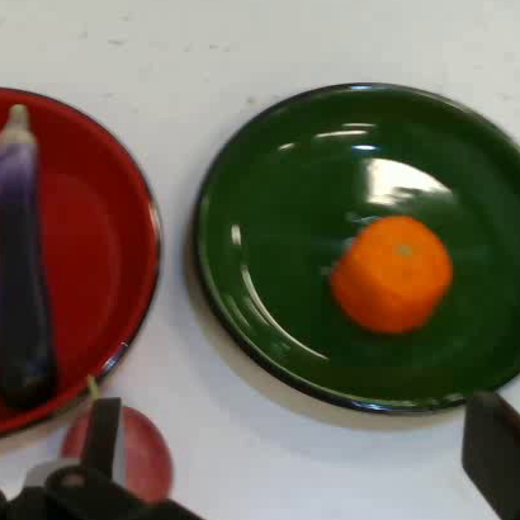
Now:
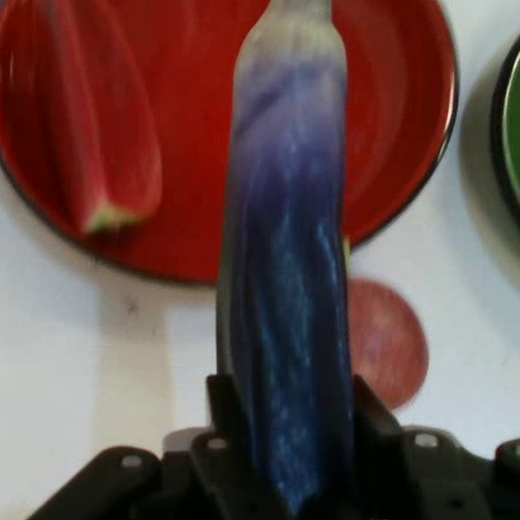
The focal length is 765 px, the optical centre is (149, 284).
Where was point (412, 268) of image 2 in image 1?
[162, 380]
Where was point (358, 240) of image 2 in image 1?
[104, 373]
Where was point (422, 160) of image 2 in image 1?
[143, 294]
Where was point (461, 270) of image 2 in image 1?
[200, 374]
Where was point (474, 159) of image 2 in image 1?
[197, 280]
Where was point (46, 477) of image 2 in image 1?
out of view
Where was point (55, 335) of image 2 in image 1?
out of view
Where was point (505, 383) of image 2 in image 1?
[250, 461]
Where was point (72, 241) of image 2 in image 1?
out of view
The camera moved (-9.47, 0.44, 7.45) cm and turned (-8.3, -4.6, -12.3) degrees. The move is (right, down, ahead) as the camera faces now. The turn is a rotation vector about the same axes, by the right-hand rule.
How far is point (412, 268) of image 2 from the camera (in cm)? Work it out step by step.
Same point in image 1: (162, 380)
Lens distortion: small
Corrected for the turn = (162, 380) rotated by (8.3, 4.6, 12.3) degrees = (214, 277)
Disparity in x = 214 - 412 = -198 px
Pixels from centre = 214 - 149 = 65 px
Depth = (focal length × move right - pixels from centre × move ahead) / disparity = (765 × (-9.47) - 65 × 7.45) / (-198) = (-7244.55 - 484.25) / (-198) = -7728.8 / (-198) = 39.0 cm
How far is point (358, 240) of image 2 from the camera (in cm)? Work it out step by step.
Same point in image 1: (104, 373)
Lens distortion: small
Corrected for the turn = (104, 373) rotated by (8.3, 4.6, 12.3) degrees = (159, 258)
Disparity in x = 159 - 358 = -199 px
Pixels from centre = 159 - 149 = 10 px
Depth = (focal length × move right - pixels from centre × move ahead) / disparity = (765 × (-9.47) - 10 × 7.45) / (-199) = (-7244.55 - 74.5) / (-199) = -7319.05 / (-199) = 36.8 cm
